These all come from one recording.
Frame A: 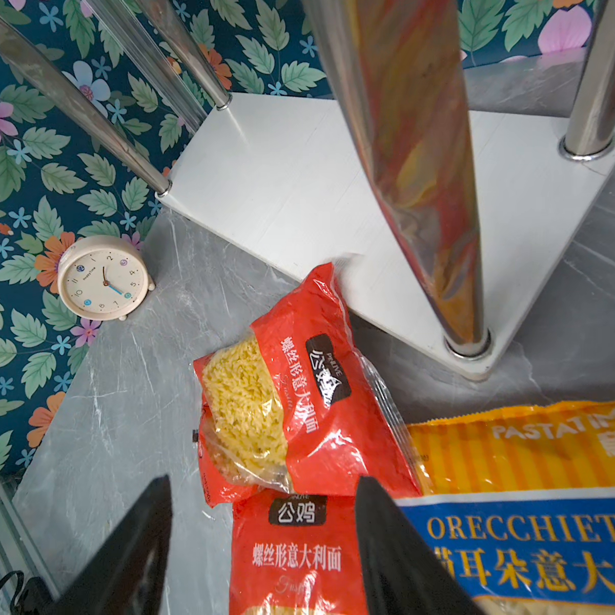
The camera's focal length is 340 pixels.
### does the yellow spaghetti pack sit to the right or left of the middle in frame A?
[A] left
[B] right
B

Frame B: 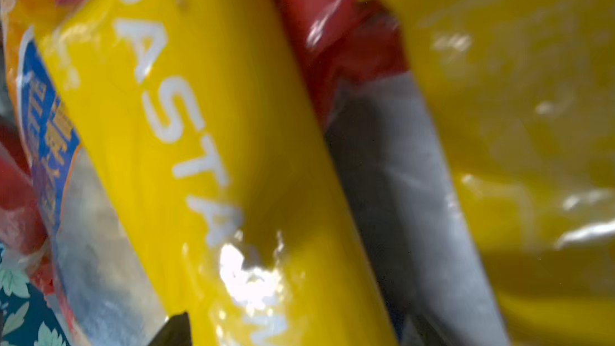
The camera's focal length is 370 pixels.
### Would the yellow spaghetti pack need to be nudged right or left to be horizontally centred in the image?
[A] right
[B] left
A

